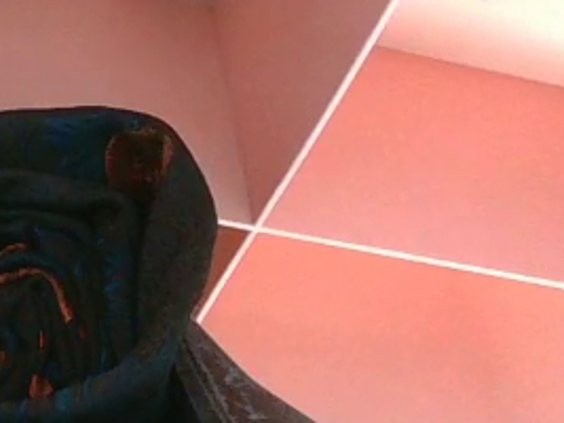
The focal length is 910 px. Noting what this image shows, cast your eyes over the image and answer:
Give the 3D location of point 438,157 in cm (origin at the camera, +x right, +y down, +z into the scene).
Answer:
(3.0, -1.1, 19.8)

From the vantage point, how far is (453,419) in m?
0.220

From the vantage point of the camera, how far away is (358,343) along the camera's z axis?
21.9 centimetres

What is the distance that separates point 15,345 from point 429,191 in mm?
105

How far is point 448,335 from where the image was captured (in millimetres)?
231

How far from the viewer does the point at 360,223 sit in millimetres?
173

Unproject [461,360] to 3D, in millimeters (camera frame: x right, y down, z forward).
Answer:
(40, 35, 229)

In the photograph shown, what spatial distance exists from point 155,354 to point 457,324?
14.3 cm

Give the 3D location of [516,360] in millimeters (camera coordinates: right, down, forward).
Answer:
(53, 35, 233)

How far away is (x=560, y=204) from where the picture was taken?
0.668ft

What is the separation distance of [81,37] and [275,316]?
0.078 meters

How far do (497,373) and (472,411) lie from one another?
0.50 inches

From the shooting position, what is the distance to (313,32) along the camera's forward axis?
6.14 inches

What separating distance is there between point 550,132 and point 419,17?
0.039 meters

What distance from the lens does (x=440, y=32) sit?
0.713 ft

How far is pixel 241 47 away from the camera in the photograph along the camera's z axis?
0.184 m

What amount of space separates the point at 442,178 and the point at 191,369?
0.309 ft

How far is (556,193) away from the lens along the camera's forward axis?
20.6 centimetres
